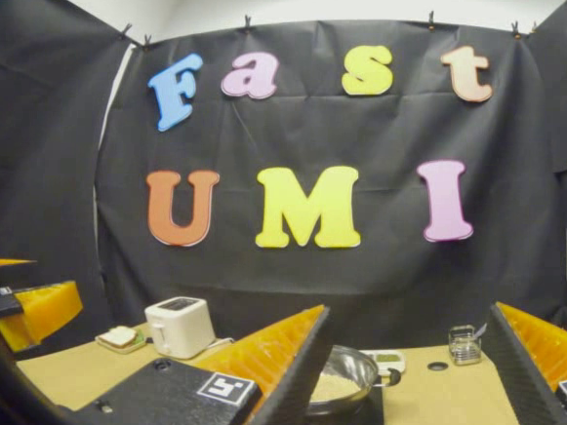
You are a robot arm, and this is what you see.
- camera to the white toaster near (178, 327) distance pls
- 80 centimetres
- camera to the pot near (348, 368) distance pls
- 57 centimetres
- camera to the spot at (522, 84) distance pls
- 87 centimetres
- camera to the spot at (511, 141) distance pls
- 87 centimetres
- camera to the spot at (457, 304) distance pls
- 88 centimetres
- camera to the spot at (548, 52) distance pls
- 72 centimetres
